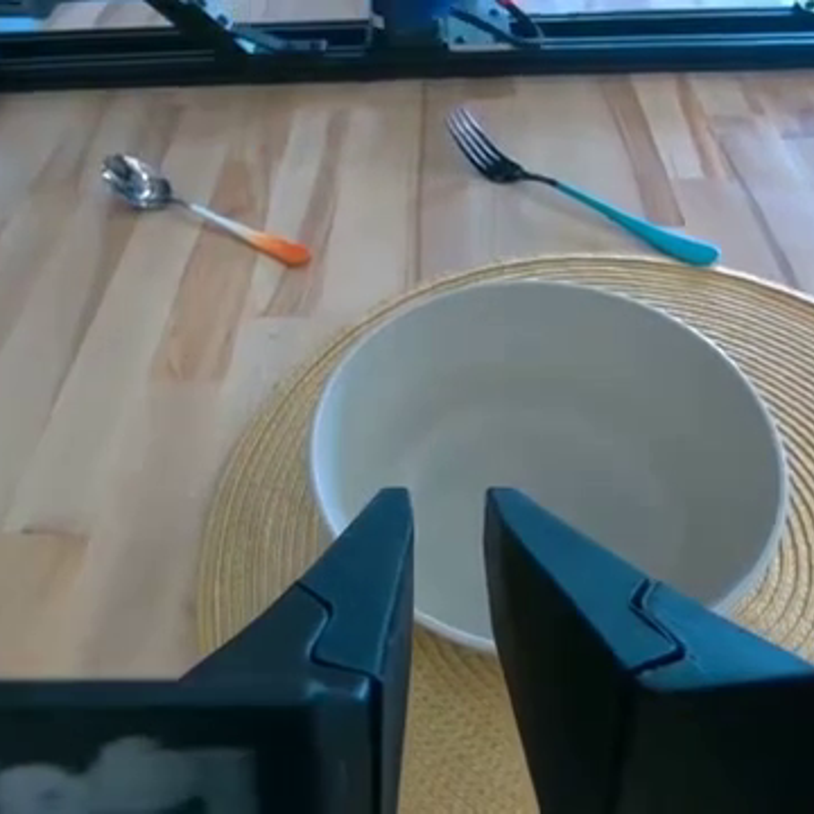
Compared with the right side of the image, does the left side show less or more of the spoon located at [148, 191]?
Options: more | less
more
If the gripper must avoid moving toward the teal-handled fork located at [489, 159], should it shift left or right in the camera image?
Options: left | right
left
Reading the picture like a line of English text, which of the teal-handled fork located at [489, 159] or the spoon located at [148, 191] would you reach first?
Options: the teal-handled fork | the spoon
the spoon
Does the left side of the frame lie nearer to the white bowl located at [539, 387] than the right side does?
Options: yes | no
no
